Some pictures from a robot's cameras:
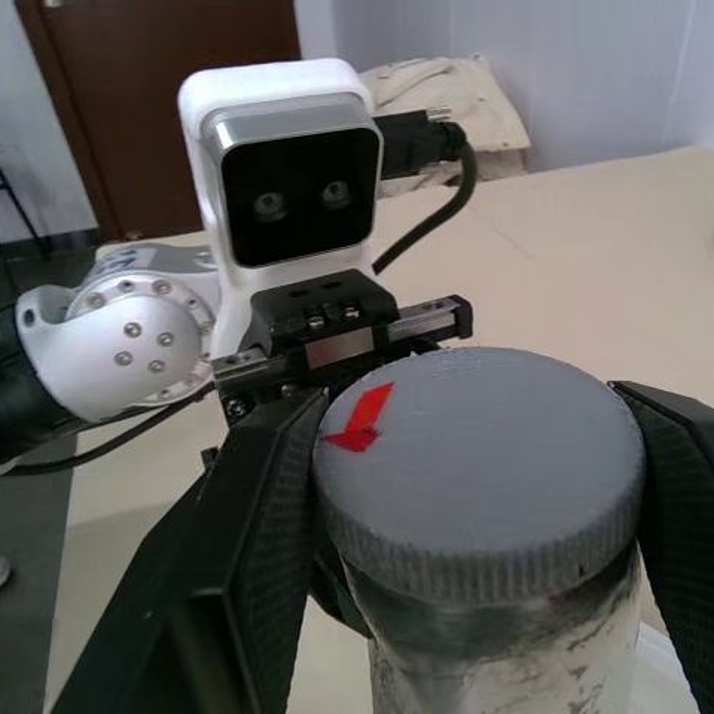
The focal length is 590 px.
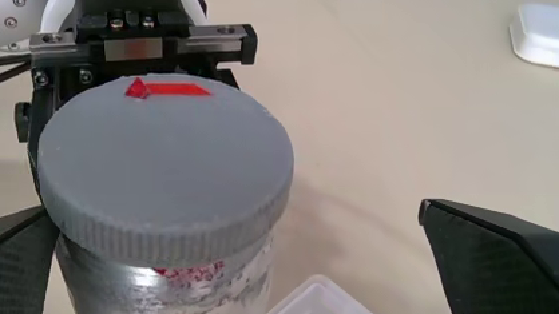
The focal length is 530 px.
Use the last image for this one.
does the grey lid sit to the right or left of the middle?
left
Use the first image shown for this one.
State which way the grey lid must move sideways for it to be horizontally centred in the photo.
left
